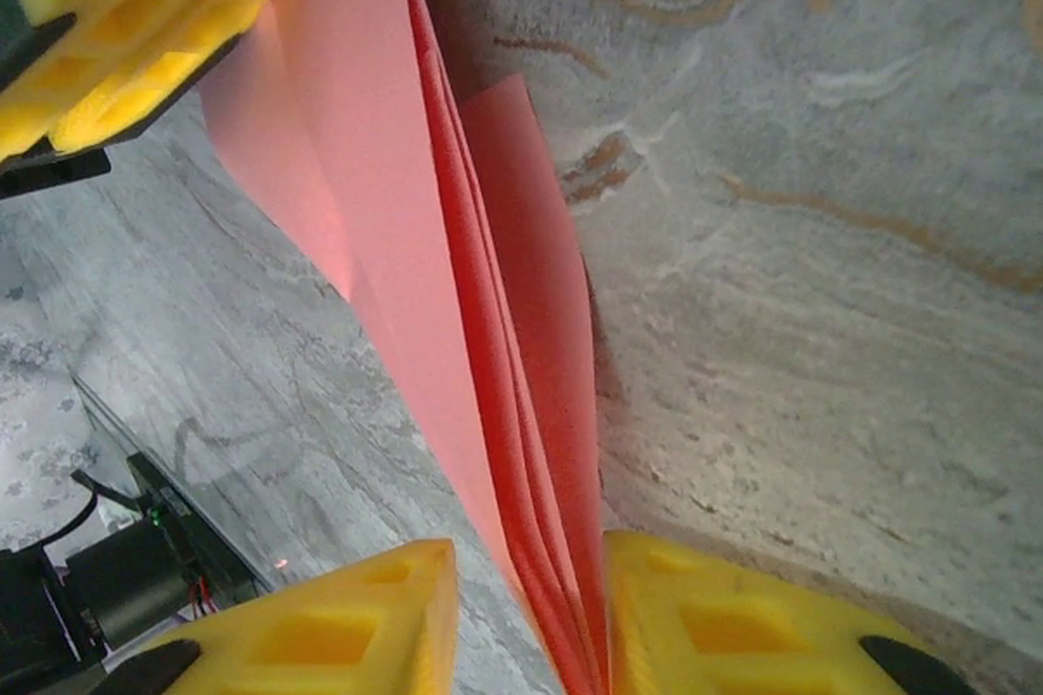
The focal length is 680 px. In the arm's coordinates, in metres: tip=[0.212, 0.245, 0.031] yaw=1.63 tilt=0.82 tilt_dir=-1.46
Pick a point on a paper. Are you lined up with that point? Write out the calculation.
Paper: pixel (487, 330)
Going straight down, the gripper lands at: (540, 558)
Offset right in the image ~ -0.016 m
Offset up in the image ~ 0.028 m
Image right, in the arm's axes = (cos(yaw), sin(yaw)) = (cos(1.63), sin(1.63)) = (-0.059, 0.998)
Image up, in the arm's axes = (-sin(yaw), cos(yaw)) = (-0.998, -0.059)
Move = offset right * image right + offset up * image up = -0.016 * (-0.059, 0.998) + 0.028 * (-0.998, -0.059) = (-0.027, -0.018) m
Target = tip + move = (0.212, 0.245) + (-0.027, -0.018) = (0.185, 0.227) m
Distance to move = sqrt((-0.027)**2 + (-0.018)**2) = 0.032 m
Lined up (within 0.02 m)? 0.032 >= 0.02, so no
